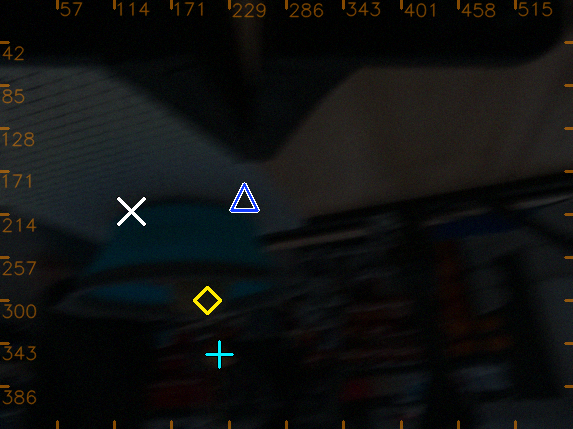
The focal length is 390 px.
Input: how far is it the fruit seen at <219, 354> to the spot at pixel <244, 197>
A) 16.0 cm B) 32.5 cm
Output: A)
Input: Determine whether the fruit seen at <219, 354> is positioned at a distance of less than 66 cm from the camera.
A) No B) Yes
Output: B)
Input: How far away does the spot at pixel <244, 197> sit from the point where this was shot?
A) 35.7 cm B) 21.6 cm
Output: A)
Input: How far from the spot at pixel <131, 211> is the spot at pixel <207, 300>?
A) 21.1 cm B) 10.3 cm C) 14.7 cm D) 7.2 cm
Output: B)
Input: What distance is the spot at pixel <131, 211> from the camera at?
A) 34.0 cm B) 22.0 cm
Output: A)
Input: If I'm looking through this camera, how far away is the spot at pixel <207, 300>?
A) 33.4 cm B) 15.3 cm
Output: A)
